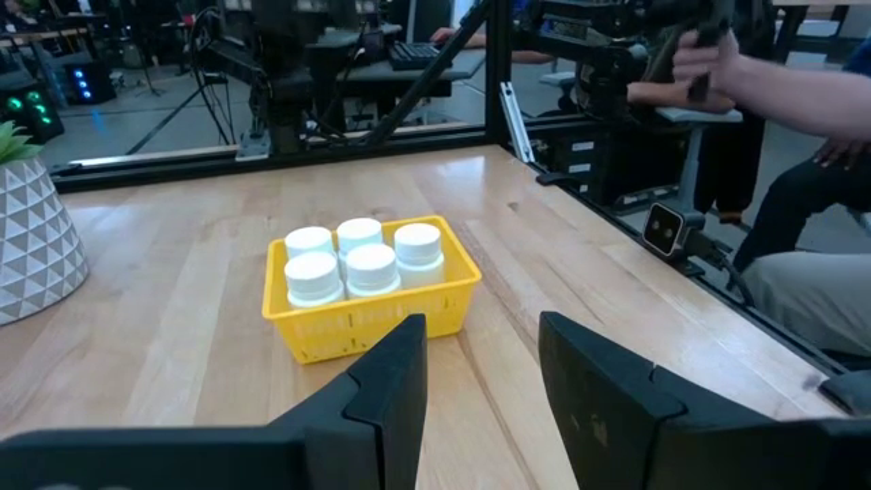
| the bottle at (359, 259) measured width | 3.5 cm. |
